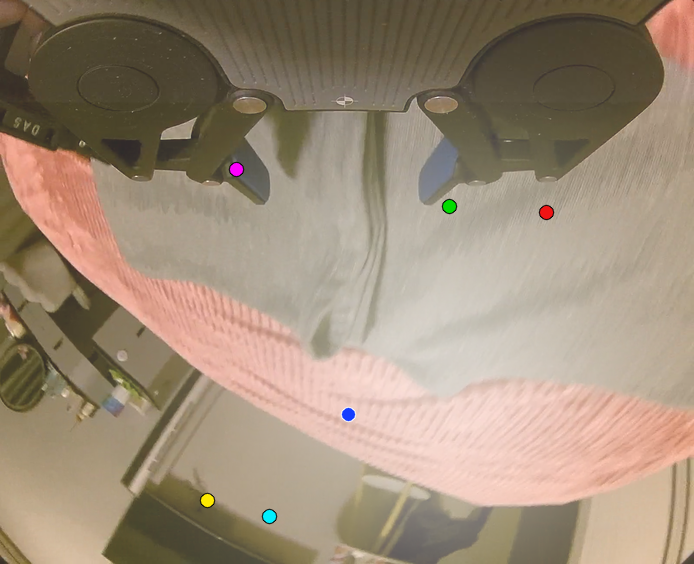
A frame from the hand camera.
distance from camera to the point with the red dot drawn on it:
0.12 m
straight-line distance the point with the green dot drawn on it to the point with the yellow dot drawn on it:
1.86 m
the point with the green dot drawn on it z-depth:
0.14 m
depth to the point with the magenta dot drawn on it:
0.10 m
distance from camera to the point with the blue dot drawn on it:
0.40 m
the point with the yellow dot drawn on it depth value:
1.31 m
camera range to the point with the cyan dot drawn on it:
1.36 m
